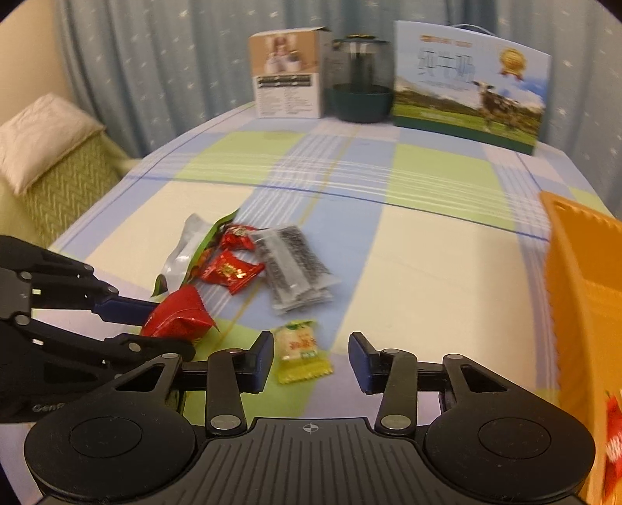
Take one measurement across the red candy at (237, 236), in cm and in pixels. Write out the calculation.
Real span ≈ 2.2 cm
Edge pixels: (236, 249), (239, 224)
Span in pixels = √((239 − 236)² + (249 − 224)²) = 25 px
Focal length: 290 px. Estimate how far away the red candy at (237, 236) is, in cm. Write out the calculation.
Distance = focal length × real span / span in pixels = 290 × 2.2 / 25 = 25.5 cm
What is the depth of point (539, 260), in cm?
21.8
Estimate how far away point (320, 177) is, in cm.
33.7
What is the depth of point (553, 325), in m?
0.17
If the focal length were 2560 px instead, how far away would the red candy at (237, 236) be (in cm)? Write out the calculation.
Distance = focal length × real span / span in pixels = 2560 × 2.2 / 25 = 225.3 cm
